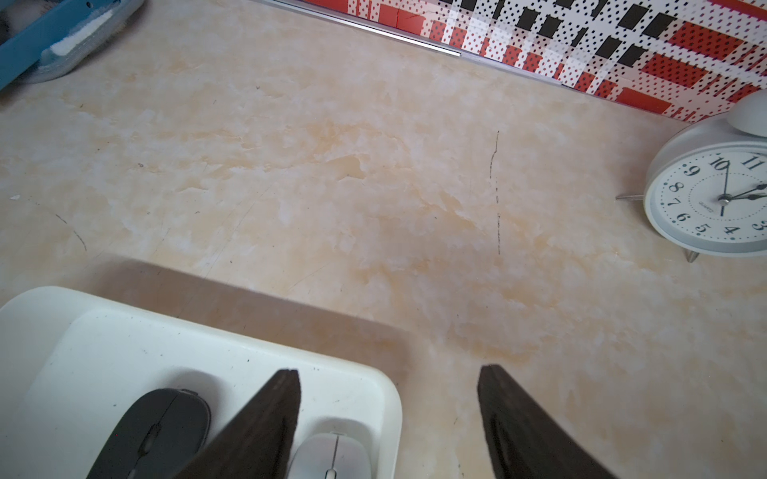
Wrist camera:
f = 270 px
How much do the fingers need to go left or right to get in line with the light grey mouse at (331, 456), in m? About 0.036 m left, I think.
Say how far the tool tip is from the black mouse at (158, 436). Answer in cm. Something like 17.4 cm.
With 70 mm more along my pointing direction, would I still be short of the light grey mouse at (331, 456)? No
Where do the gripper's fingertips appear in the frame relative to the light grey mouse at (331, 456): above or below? The gripper's fingertips appear above the light grey mouse at (331, 456) in the frame.
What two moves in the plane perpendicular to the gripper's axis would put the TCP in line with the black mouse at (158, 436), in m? The gripper should go 0.143 m left and 0.093 m down.
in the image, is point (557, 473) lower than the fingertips Yes.
